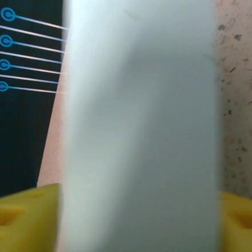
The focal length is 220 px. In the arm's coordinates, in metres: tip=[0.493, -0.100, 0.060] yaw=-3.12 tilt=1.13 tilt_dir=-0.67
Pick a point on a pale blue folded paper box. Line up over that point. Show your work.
Pale blue folded paper box: at (140, 121)
Spot straight below the gripper: (204, 186)
Gap right in the image ~ 0.028 m, ignoring height (the point only appears left of the landing spot because of the viewpoint)
Gap up in the image ~ 0.027 m
Image right, in the arm's axes = (cos(yaw), sin(yaw)) = (cos(-3.12), sin(-3.12)) = (-1.000, -0.022)
Image up, in the arm's axes = (-sin(yaw), cos(yaw)) = (0.022, -1.000)
Move = gap right * image right + gap up * image up = 0.028 * (-1.000, -0.022) + 0.027 * (0.022, -1.000) = (-0.027, -0.028) m
Target = tip + move = (0.493, -0.100) + (-0.027, -0.028) = (0.466, -0.128) m
Distance to move = sqrt((-0.027)**2 + (-0.028)**2) = 0.039 m
Lined up already (within 0.02 m)? 0.039 >= 0.02, so no
